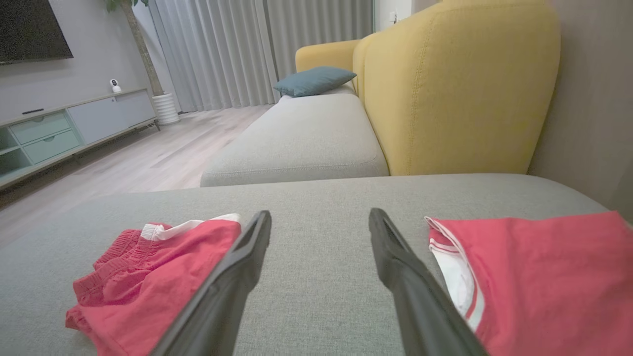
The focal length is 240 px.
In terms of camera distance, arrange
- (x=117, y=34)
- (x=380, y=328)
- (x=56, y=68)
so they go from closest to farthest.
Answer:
(x=380, y=328)
(x=56, y=68)
(x=117, y=34)

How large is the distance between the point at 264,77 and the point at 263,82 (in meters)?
0.07

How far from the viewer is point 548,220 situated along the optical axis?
254 mm

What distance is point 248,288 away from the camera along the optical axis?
0.08 metres

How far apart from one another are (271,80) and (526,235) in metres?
3.87

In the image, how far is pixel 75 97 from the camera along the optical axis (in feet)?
7.44

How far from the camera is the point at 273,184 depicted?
516 mm

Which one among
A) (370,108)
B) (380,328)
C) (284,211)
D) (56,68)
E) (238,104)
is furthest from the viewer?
(238,104)

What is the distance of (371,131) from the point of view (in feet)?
2.87

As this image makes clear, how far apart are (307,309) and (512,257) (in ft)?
0.66

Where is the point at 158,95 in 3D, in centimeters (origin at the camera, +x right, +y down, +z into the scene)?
(-205.7, -132.6, 310.5)

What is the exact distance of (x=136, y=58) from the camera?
2.98m

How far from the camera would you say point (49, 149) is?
1771 mm

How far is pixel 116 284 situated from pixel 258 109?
3.50 metres

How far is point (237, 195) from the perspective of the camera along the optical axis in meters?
0.47

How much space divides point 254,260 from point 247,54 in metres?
4.05

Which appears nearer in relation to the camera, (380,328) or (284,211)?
(380,328)

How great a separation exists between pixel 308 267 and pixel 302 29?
378.3 cm

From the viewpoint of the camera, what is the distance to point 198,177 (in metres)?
1.54

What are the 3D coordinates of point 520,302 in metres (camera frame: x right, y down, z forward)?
(0.163, 0.084, 0.189)

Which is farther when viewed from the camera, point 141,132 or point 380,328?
point 141,132

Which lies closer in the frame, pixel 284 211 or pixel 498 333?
pixel 498 333

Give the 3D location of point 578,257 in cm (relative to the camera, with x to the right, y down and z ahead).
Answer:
(23.9, 5.5, 21.1)
